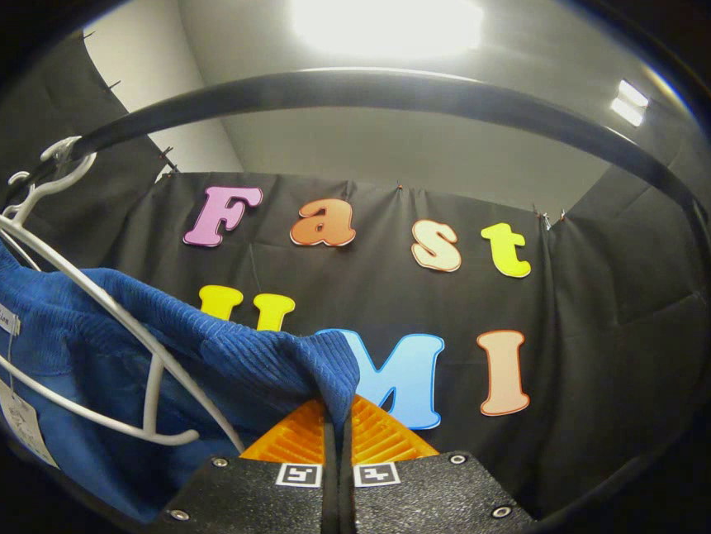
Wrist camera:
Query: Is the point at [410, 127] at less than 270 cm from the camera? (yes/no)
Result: yes
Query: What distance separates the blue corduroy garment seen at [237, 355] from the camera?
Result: 12 cm
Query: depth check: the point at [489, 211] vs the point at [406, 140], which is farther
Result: the point at [406, 140]
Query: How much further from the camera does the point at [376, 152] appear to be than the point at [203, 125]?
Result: 55 cm
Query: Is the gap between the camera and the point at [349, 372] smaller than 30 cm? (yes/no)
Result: yes
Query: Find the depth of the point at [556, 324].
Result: 69 cm
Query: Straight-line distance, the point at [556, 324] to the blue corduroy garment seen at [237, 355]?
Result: 95 cm
